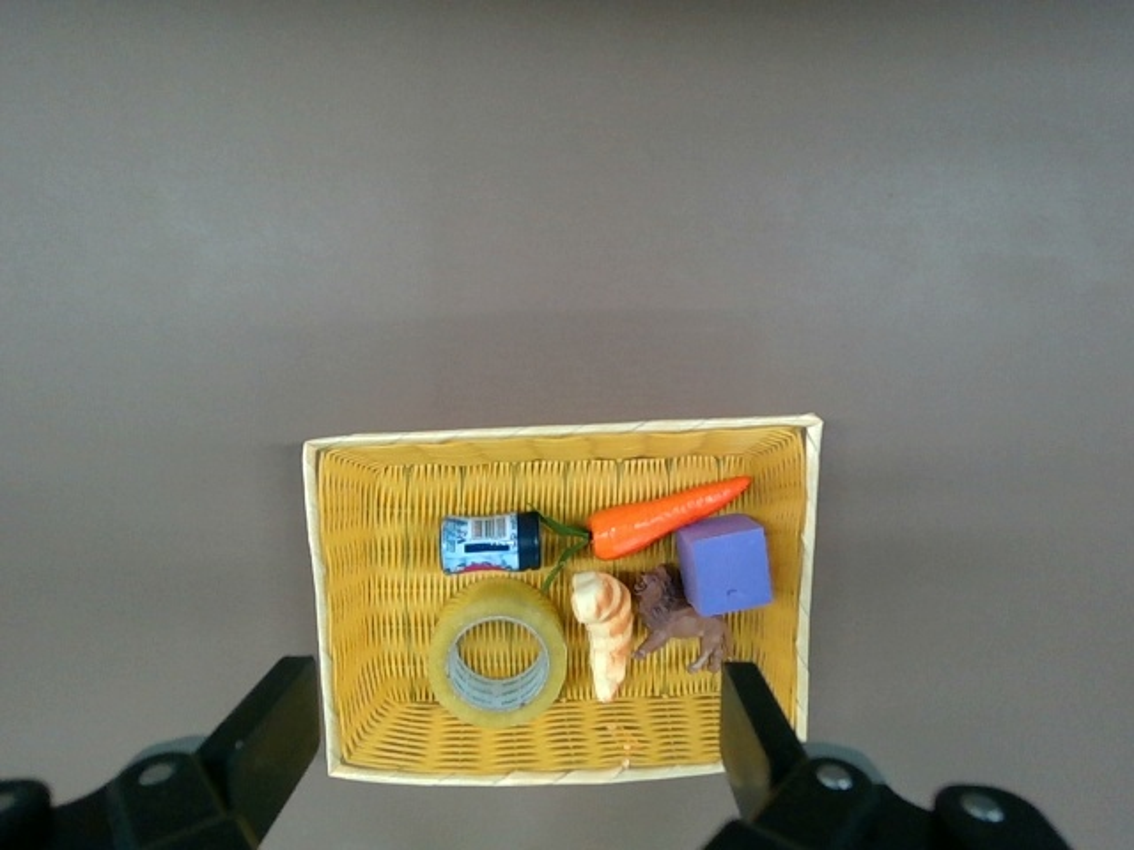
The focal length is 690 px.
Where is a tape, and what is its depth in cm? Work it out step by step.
Location: (486, 700)
Edge pixels: (497, 578), (497, 726)
Apparent size = 726 - 578 = 148 px
Physical size ≈ 11.8 cm
Distance from the camera = focal length × physical size / apparent size = 690 × 11.8 / 148 = 55.0 cm
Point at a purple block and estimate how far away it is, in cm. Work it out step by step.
Location: (722, 549)
Edge pixels: (715, 517), (734, 610)
Apparent size = √((734 - 715)² + (610 - 517)²) = 95 px
Physical size ≈ 7.5 cm
Distance from the camera = focal length × physical size / apparent size = 690 × 7.5 / 95 = 54.5 cm
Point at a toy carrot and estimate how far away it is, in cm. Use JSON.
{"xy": [621, 530], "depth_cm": 55.3}
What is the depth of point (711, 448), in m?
0.560
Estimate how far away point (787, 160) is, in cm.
55.4
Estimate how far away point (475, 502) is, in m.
0.575
